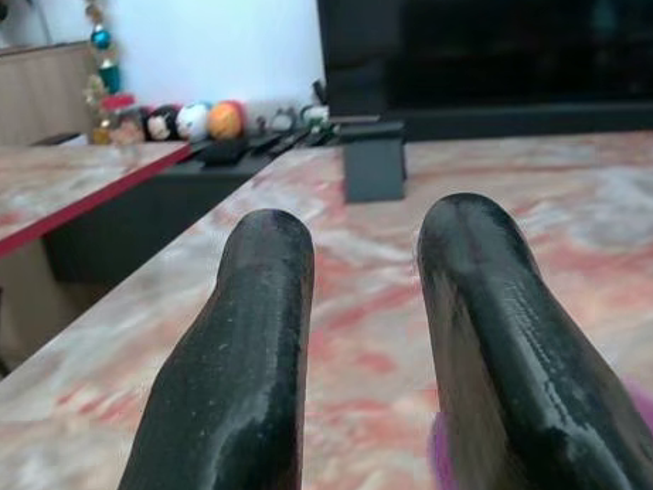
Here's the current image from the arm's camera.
closer one? pixel (612, 391) / pixel (337, 261)
Answer in JSON.
Answer: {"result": "pixel (612, 391)"}
In this photo, does pixel (626, 206) lie less than 20 centimeters from the point the shot was taken from? Answer in JSON.
Answer: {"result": false}
Pixel (400, 279) and pixel (398, 191): which of them is farther from the lens? Answer in JSON.
Answer: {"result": "pixel (398, 191)"}
